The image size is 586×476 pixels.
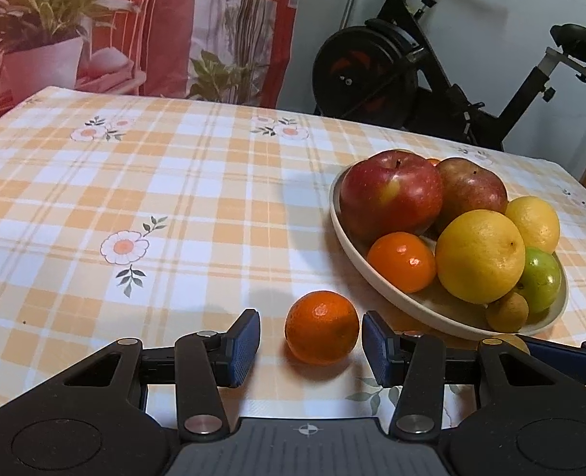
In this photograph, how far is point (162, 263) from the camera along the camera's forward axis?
0.203 meters

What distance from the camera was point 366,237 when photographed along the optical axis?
0.727 ft

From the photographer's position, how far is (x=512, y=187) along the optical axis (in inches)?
15.17

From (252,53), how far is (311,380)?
2.796 feet

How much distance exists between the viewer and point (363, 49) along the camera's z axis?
4.004 ft

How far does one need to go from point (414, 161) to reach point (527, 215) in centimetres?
10.1

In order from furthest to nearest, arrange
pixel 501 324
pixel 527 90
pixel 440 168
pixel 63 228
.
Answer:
pixel 527 90 → pixel 440 168 → pixel 63 228 → pixel 501 324

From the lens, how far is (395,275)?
0.642 feet

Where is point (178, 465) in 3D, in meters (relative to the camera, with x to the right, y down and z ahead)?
(-0.020, 0.038, 0.049)

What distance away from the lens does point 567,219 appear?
0.357 m

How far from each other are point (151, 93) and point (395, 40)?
92.0 centimetres

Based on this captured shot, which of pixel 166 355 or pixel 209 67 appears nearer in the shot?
pixel 166 355

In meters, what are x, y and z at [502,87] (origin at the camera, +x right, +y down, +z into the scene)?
(0.831, -0.599, 1.167)

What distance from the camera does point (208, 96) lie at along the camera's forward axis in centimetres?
77.9

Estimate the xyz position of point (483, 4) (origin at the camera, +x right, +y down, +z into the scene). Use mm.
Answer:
(752, -937, 1067)

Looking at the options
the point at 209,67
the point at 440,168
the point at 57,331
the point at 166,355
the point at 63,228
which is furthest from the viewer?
the point at 209,67

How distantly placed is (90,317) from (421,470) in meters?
0.172

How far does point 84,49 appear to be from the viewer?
44.5 cm

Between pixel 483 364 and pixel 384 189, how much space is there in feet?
0.461

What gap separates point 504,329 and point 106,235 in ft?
0.834

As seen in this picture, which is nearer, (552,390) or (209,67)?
(552,390)

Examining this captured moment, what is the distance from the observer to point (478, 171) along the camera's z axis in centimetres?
23.8

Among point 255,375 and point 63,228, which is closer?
point 255,375
